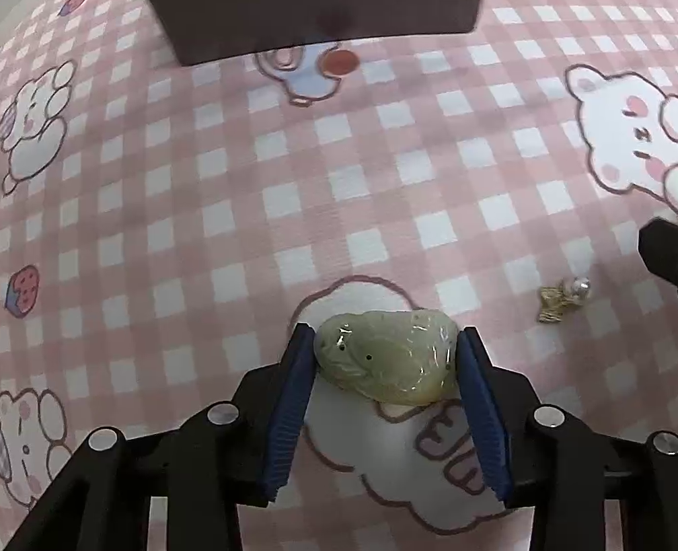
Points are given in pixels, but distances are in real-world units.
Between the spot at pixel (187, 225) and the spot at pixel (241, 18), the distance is 0.087 m.
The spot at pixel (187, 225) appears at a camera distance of 0.146 m.
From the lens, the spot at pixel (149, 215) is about 0.148 m away.
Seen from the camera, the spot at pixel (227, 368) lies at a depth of 0.132 m.
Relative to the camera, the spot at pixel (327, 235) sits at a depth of 0.140 m.
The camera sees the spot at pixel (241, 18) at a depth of 0.143 m.
